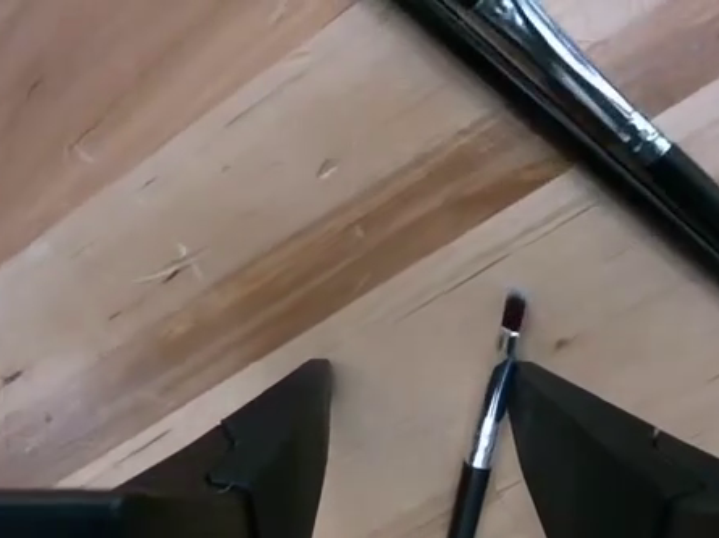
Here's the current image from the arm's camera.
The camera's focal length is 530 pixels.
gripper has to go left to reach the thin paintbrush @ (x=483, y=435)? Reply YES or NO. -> NO
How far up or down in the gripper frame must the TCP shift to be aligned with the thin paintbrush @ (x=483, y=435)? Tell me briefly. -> Looks like 1.0 centimeters down.
